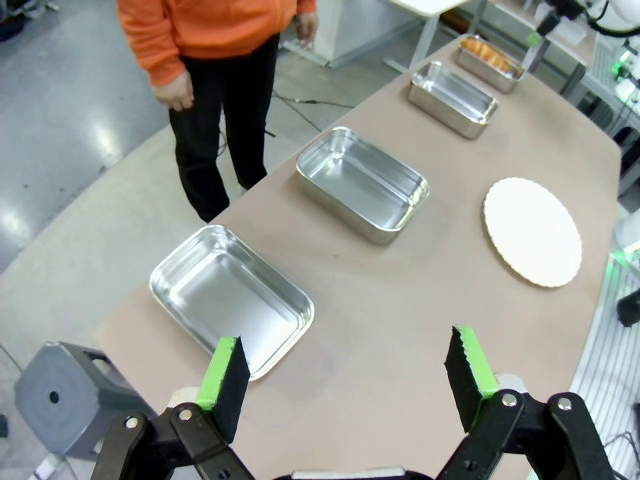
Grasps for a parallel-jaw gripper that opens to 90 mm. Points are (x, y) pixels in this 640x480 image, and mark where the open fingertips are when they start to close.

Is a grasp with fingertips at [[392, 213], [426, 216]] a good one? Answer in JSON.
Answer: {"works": false, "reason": "slips"}

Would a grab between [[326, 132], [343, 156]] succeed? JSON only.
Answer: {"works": true}

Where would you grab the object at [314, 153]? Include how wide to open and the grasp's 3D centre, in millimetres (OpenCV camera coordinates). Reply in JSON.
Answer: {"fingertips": [[321, 220], [340, 196]], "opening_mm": 53, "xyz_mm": [16, -55, 527]}

